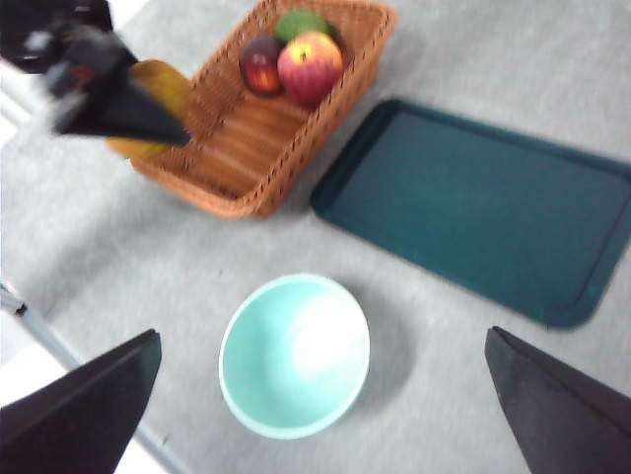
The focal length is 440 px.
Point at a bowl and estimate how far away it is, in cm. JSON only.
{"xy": [294, 356], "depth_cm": 39.0}
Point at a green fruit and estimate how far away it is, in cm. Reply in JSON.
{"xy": [301, 22], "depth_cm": 50.1}
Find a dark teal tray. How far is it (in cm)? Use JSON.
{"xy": [484, 212], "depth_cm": 39.5}
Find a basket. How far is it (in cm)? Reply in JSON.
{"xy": [266, 127], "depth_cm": 52.0}
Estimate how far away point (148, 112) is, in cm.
31.6
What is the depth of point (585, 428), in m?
0.08
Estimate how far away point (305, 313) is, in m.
0.40
